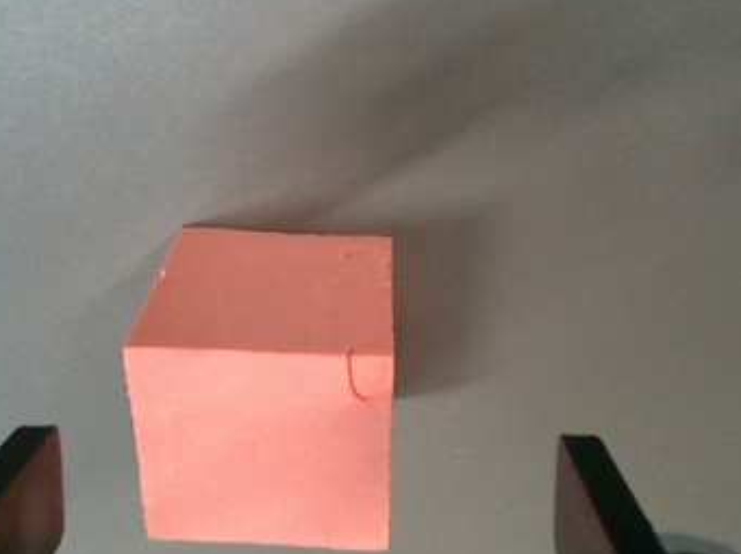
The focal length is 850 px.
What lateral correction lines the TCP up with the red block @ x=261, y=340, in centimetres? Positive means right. -1.3
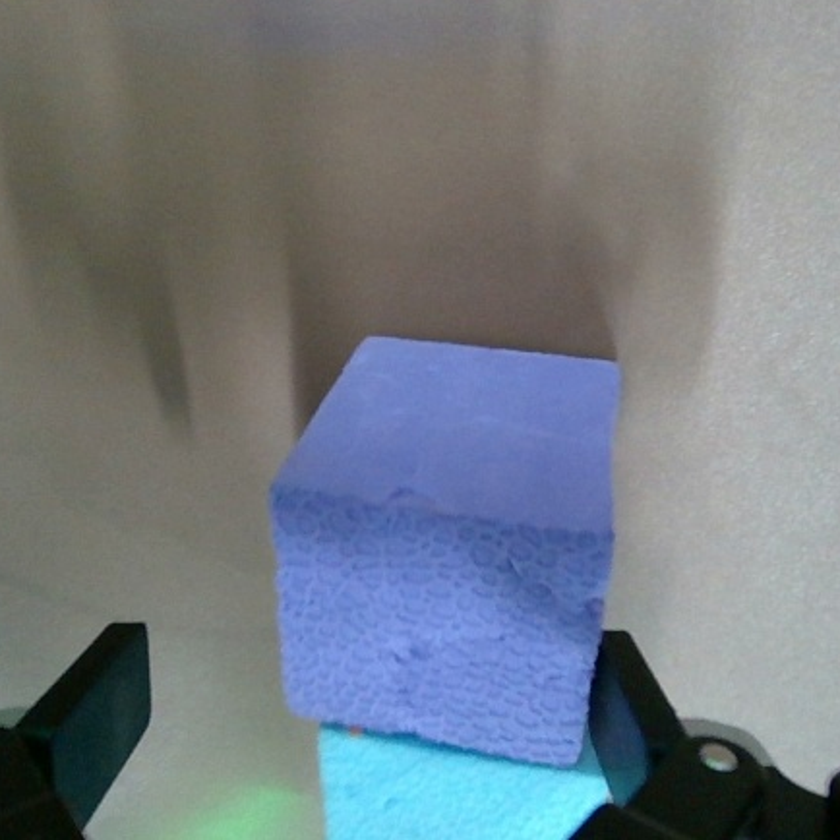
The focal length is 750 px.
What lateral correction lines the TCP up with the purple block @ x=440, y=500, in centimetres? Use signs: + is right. +1.4
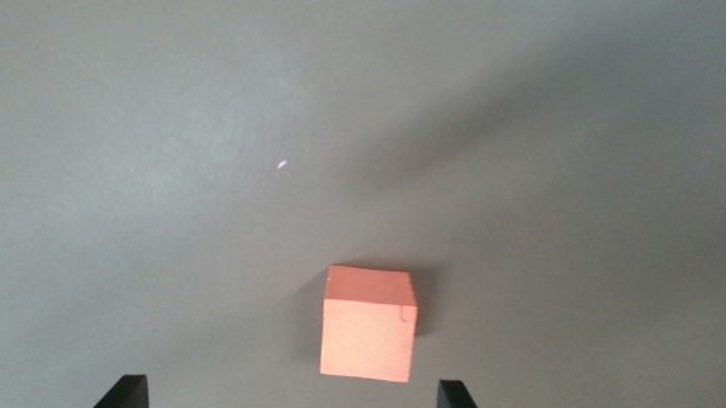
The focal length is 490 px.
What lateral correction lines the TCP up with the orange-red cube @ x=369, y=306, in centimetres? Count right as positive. +4.0
